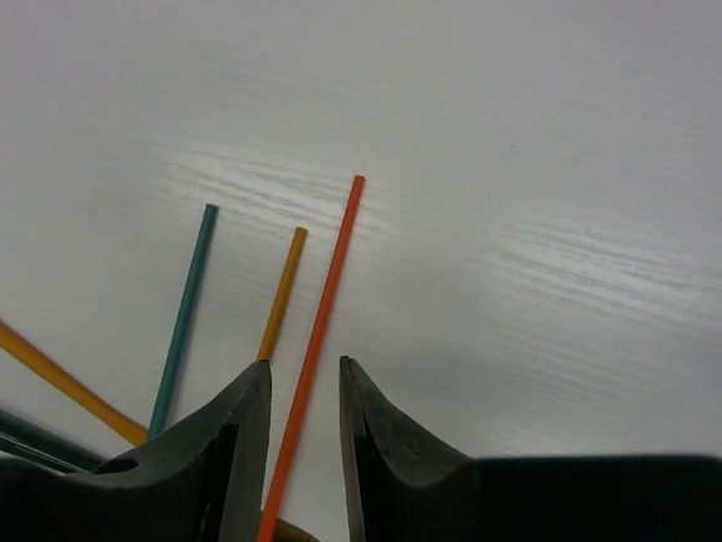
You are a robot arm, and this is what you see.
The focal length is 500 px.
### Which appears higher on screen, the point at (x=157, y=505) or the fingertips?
the fingertips

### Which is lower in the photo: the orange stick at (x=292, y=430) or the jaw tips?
the orange stick at (x=292, y=430)

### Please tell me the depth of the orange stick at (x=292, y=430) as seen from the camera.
about 21.6 centimeters

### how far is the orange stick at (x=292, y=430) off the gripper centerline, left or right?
0.8 centimeters left

